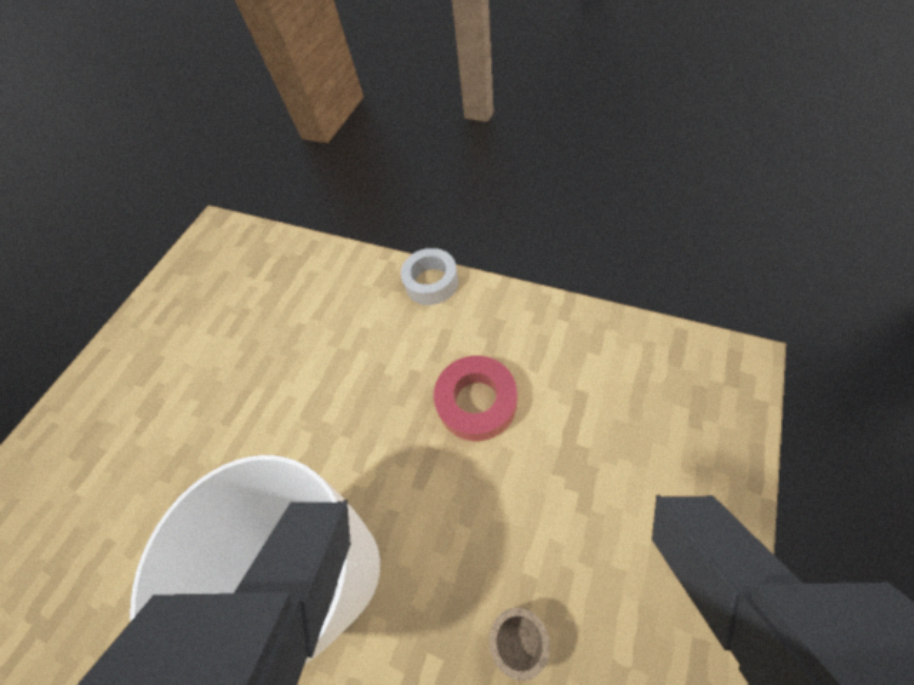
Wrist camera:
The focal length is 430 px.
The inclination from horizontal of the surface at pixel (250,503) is 82°.
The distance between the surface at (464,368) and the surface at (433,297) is 0.079 m.
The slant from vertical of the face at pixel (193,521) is 6°.
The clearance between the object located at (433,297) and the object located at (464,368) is 0.068 m.
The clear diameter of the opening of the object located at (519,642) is 0.025 m.
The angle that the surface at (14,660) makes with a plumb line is 90°.
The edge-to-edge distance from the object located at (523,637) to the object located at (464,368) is 0.105 m.
